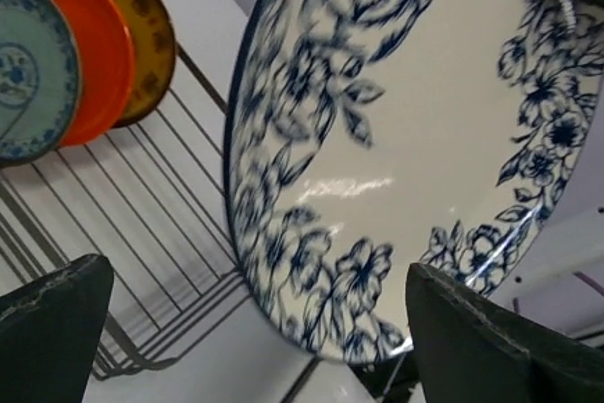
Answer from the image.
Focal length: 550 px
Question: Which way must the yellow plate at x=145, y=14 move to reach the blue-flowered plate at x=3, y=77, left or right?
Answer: left

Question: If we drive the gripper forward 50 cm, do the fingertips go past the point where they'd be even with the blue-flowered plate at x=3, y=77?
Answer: yep

